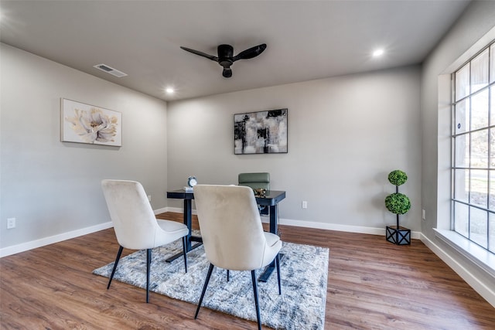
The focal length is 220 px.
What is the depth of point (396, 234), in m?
2.834
